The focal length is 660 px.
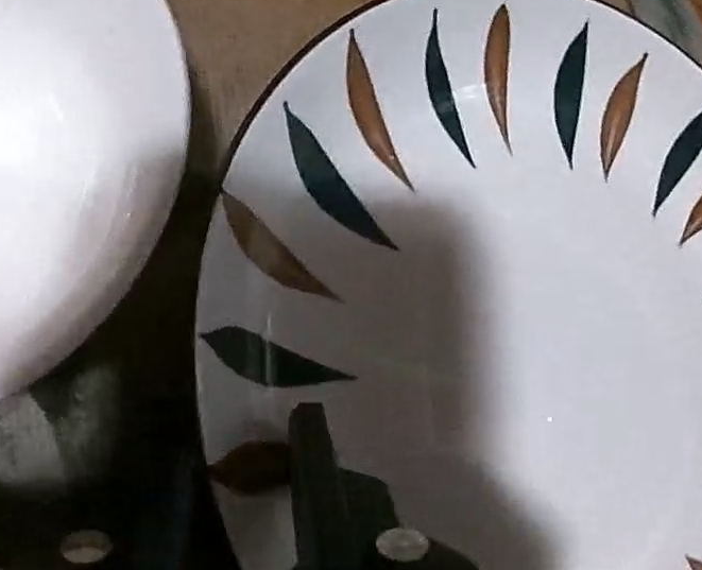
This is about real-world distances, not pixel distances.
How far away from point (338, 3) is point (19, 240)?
0.114 metres

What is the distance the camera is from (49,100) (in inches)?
4.61

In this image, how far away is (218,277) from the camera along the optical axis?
118 mm

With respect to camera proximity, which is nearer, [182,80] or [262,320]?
[182,80]

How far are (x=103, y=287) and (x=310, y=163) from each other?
0.062 meters

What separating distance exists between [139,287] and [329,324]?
0.043m

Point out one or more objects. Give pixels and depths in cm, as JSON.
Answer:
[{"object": "glossy round leaf-patterned plate", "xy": [525, 295], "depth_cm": 16.7}]

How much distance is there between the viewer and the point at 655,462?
0.167 metres

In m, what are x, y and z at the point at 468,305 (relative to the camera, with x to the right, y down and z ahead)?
(0.029, 0.005, 0.160)

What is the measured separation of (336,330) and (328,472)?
0.050 metres

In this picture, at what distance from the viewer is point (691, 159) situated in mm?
186

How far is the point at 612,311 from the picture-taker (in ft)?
0.575

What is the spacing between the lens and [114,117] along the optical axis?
0.107m

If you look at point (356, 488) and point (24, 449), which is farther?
point (24, 449)

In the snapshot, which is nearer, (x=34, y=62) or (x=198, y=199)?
(x=34, y=62)

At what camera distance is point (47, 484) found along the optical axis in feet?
0.402

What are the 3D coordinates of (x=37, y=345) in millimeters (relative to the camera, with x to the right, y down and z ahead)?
(-46, 9, 88)

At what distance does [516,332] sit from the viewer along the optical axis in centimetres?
16.3
